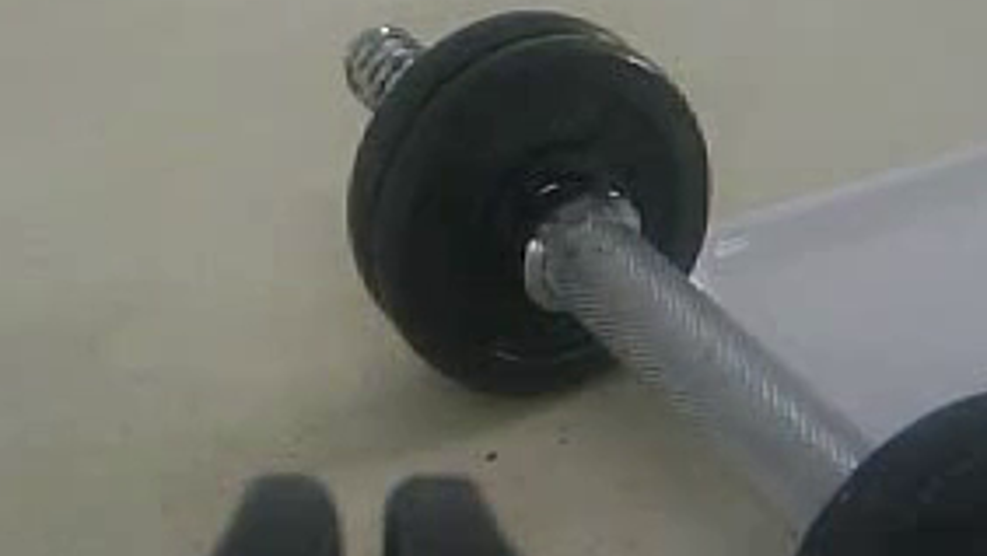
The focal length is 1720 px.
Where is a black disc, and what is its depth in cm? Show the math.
Location: (530, 106)
Edge pixels: (404, 336), (641, 60)
Size in the image = sqrt((641 - 404)^2 + (336 - 60)^2) = 364 px
True size: about 8.8 cm
Depth = focal length * true size / size in the image = 1720 * 8.8 / 364 = 41.6 cm
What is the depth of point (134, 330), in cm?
47.1
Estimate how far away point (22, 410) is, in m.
0.445
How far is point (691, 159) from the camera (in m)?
0.434
